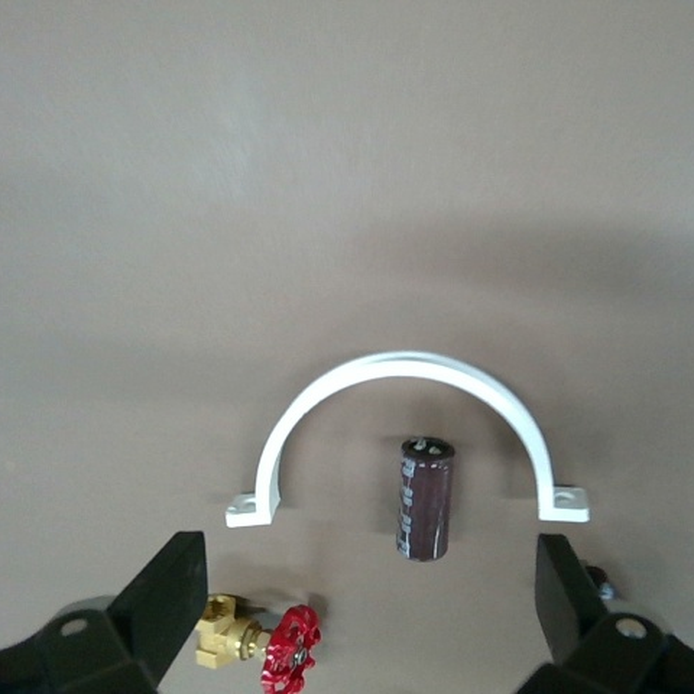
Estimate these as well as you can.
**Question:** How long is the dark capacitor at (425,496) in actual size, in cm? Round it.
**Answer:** Around 7 cm, longest side.

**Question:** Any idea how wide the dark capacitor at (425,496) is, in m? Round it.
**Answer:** Roughly 0.03 m.

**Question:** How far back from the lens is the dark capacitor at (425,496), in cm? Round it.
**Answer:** 30 cm.

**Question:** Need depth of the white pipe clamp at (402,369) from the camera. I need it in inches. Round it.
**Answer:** Looks like 11 in.

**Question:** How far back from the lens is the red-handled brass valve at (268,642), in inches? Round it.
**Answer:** It's about 12 in away.

